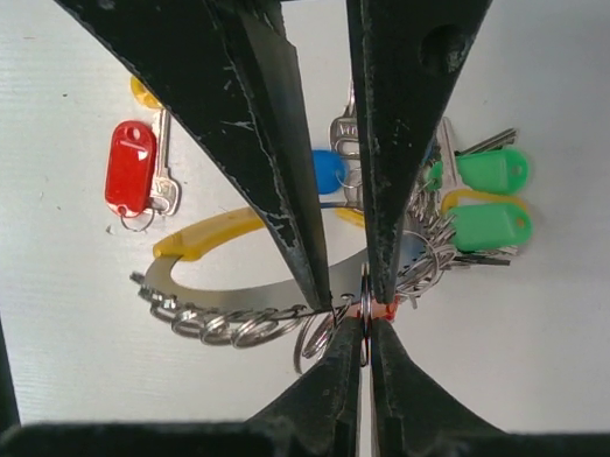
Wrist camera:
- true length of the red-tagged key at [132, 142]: 1.9 inches
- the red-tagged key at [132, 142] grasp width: 0.9 inches
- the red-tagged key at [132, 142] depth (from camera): 9.7 inches
